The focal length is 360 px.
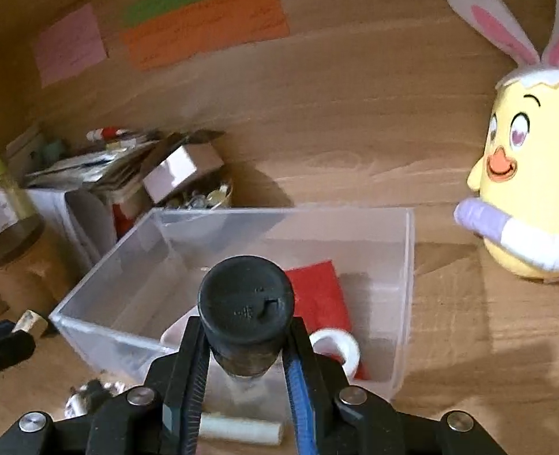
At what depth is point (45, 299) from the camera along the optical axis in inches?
12.27

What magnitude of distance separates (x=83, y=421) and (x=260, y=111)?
0.377m

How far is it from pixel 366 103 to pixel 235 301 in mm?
323

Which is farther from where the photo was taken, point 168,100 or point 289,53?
point 168,100

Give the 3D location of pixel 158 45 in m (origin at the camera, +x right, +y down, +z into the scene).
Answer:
(-0.140, -0.222, 0.374)

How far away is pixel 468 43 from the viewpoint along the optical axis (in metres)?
0.288

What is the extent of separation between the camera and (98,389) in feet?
0.757

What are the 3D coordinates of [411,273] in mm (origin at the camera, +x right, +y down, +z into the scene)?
(83, 28, 213)

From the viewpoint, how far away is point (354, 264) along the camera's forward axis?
1.039 feet

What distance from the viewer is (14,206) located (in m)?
0.336

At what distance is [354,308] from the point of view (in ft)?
0.972

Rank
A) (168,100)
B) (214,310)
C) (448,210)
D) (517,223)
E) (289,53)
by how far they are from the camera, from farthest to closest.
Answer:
1. (168,100)
2. (448,210)
3. (289,53)
4. (517,223)
5. (214,310)

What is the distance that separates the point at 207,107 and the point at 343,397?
1.291 ft

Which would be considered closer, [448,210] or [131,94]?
[448,210]

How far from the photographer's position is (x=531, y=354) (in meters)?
0.209

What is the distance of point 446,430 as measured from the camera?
0.064 meters

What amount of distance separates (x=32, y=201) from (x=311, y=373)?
41.2 centimetres

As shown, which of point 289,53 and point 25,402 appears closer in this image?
point 25,402

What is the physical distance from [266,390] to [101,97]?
439 mm

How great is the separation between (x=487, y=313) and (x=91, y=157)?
43.5cm

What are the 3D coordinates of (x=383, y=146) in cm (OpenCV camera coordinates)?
(11.8, -9.0, 38.1)

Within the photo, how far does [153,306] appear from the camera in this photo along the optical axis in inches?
13.40

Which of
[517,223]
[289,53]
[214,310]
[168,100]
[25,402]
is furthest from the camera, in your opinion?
[168,100]
